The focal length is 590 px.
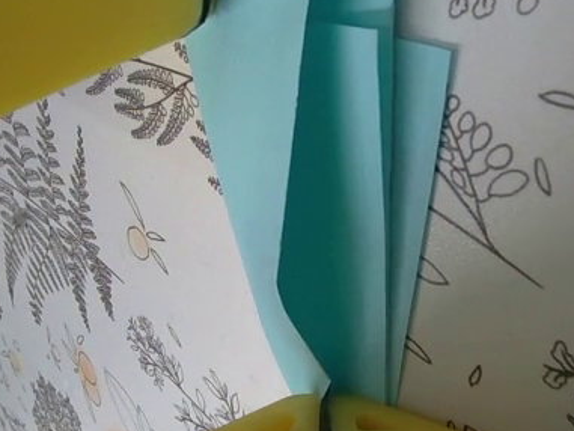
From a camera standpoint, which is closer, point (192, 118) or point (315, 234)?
point (315, 234)

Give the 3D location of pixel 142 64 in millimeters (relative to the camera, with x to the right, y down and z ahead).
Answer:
(-27, -28, 110)

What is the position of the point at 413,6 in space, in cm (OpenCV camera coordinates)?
(1.4, -2.3, 6.4)

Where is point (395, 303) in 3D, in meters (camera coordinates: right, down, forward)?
(0.015, 0.012, 0.078)

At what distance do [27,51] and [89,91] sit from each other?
0.220 feet

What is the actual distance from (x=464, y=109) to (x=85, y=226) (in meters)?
0.11

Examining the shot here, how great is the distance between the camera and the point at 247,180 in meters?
0.09

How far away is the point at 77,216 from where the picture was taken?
0.499ft

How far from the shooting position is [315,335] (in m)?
0.09

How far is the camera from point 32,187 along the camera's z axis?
17.1 cm

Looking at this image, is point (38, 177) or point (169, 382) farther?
point (38, 177)

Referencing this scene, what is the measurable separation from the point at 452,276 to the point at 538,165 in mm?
18

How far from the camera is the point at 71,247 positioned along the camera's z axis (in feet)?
0.53

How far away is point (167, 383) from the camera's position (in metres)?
0.14

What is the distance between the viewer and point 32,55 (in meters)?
0.06

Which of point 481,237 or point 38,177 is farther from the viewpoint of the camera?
point 38,177

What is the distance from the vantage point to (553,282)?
0.06 meters

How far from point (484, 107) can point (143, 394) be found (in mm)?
121

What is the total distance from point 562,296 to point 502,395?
0.02m

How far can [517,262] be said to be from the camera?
0.06 meters

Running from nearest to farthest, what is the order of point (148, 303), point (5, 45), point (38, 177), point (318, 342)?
point (5, 45) → point (318, 342) → point (148, 303) → point (38, 177)

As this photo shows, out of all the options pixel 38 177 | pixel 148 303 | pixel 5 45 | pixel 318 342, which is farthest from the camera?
pixel 38 177
